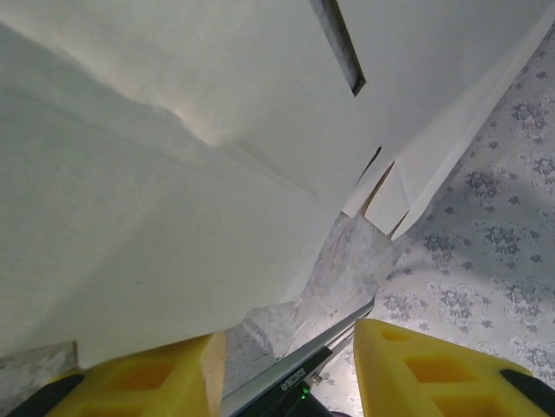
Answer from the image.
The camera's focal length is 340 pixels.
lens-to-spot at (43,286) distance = 5 centimetres
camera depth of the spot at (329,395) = 58 centimetres
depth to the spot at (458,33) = 13 centimetres
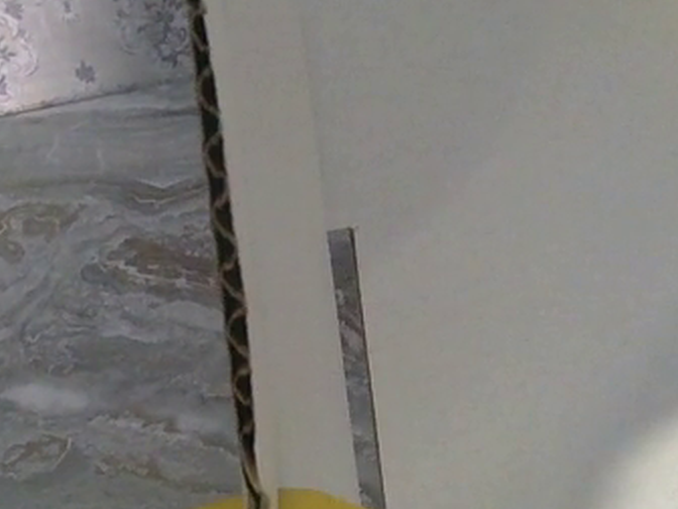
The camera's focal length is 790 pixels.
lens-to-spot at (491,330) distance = 13 centimetres
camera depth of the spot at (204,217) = 36 centimetres
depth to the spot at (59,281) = 32 centimetres
